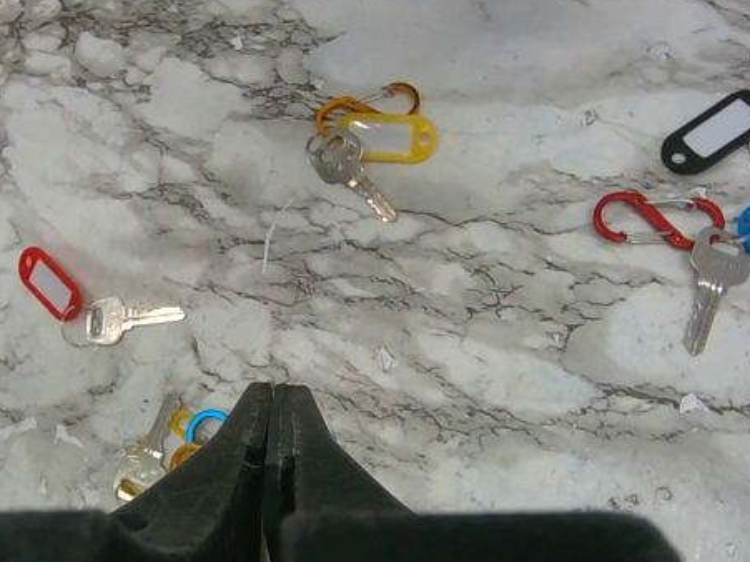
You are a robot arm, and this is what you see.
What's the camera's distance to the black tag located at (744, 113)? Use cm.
I'd say 27.7 cm.
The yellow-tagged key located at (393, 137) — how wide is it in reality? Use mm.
About 22 mm across.
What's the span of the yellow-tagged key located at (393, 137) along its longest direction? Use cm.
Estimated 3.7 cm.
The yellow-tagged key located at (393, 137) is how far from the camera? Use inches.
I'd say 12.1 in.
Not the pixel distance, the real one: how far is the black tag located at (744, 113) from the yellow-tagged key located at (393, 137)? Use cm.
About 15.0 cm.
